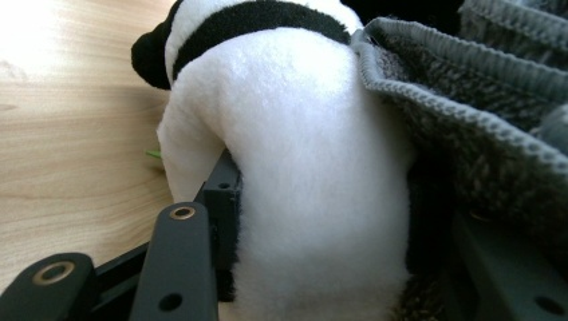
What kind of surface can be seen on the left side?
It is a light surface with a wood grain.
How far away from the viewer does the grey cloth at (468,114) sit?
6.0 cm.
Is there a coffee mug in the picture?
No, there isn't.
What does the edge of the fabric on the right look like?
It has a raised, stitched border in a lighter grey.
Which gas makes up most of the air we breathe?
Nitrogen
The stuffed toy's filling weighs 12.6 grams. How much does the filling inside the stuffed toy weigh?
12.6 grams
